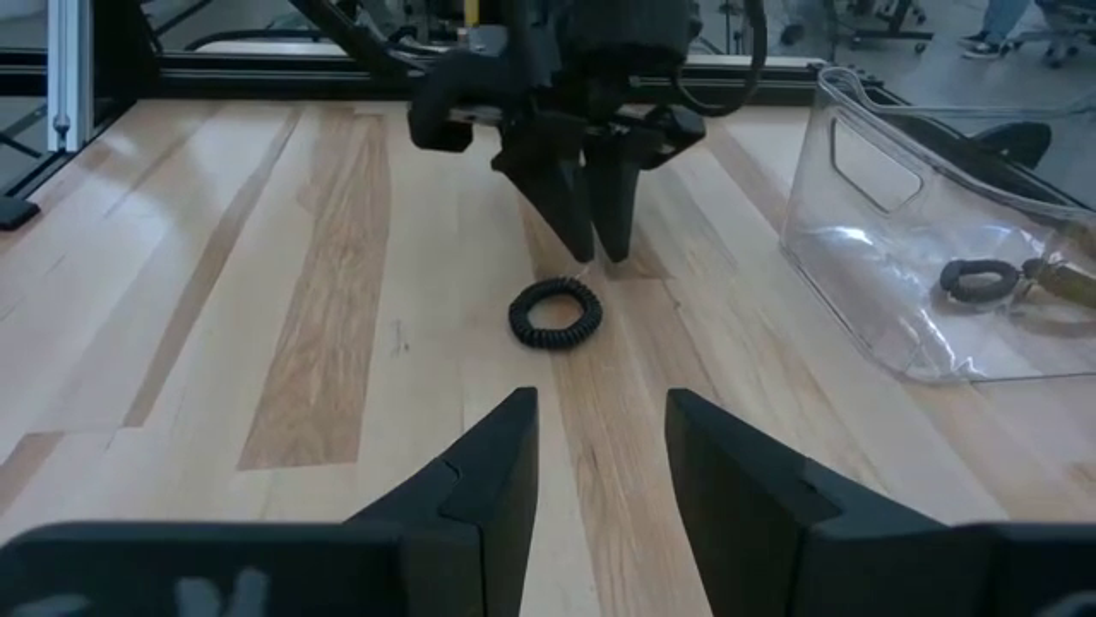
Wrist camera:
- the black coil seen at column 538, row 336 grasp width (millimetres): 48
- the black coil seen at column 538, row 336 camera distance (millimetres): 279
